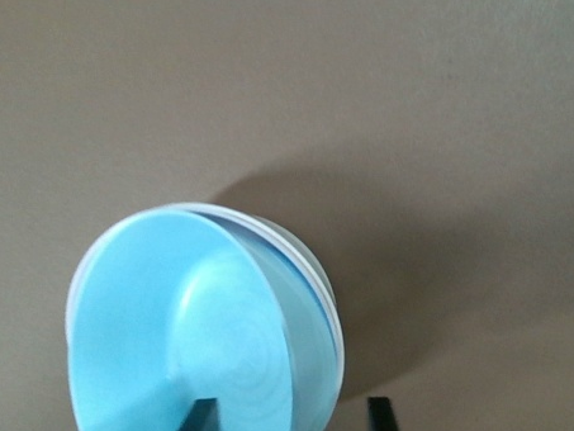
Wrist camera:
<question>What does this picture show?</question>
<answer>It shows a nested stack of round, open containers, light blue inside with pale rims, seen from above on a plain surface, with two dark gripper tips at the bottom edge.</answer>
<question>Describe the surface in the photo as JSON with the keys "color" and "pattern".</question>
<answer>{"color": "brownish grey", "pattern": "plain"}</answer>
<question>Check: the point @ (189, 356) nearer than 60 centimeters to camera? Format: JSON</question>
<answer>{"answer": true}</answer>
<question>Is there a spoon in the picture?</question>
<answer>No, there is no spoon in view.</answer>
